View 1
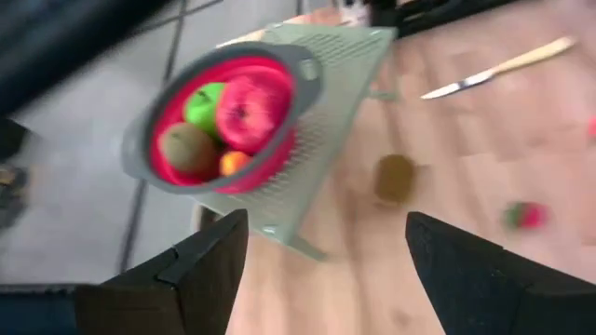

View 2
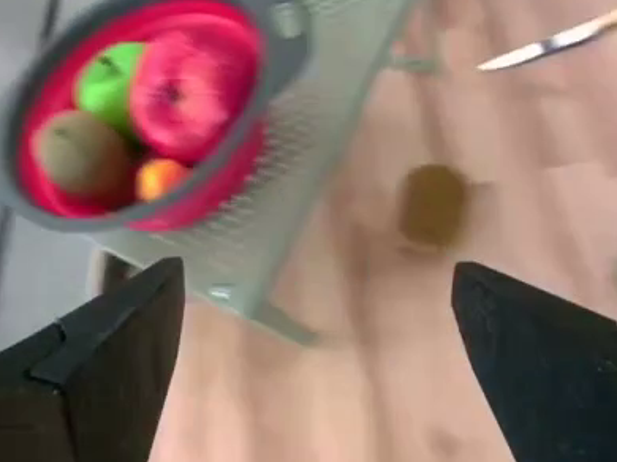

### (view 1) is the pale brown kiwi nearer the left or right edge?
left

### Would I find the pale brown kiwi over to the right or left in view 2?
left

